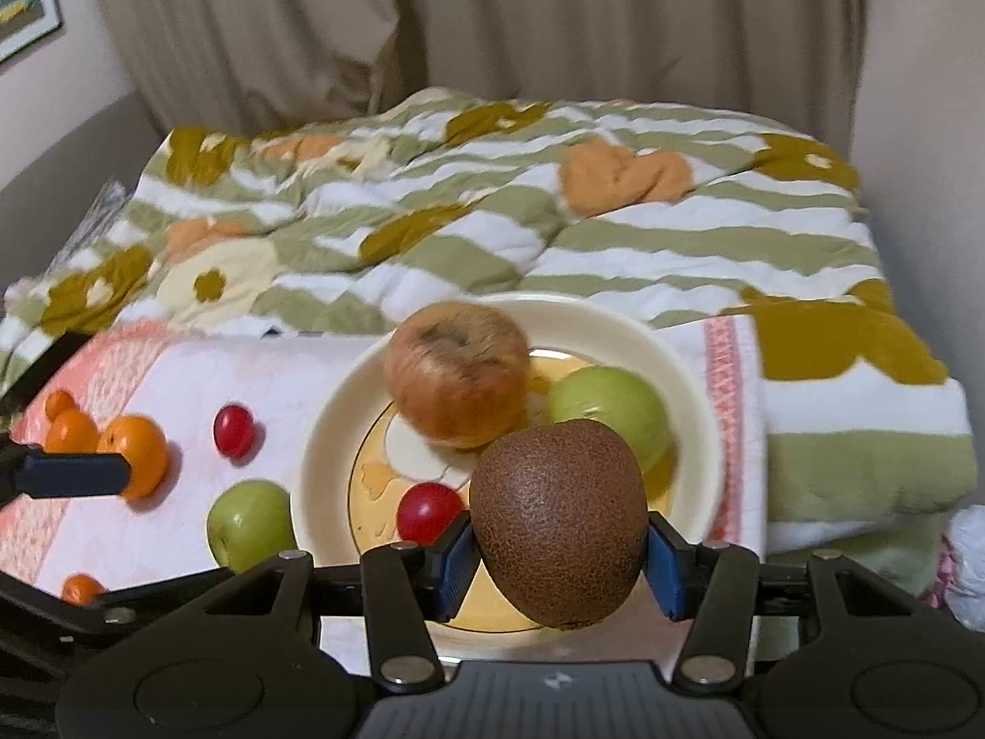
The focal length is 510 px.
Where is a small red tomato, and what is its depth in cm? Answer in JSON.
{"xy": [234, 425], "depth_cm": 26.8}
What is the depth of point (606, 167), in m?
0.763
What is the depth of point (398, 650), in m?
0.062
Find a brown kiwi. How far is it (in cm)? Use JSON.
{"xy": [558, 506], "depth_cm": 11.7}
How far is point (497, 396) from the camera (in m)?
0.222
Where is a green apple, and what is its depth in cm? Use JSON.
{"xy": [249, 528], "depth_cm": 19.6}
